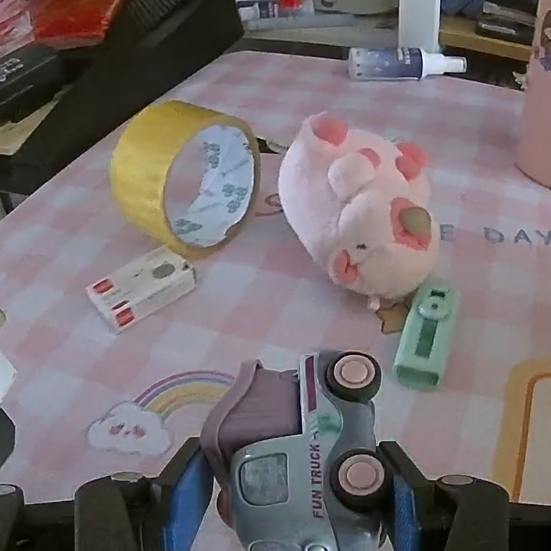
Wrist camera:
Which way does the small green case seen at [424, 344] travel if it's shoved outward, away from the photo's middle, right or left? right
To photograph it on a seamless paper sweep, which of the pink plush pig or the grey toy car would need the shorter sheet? the grey toy car
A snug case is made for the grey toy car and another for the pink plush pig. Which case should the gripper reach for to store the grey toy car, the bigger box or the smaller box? the smaller box
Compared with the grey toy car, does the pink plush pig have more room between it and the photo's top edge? no
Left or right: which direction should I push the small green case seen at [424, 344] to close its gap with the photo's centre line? left
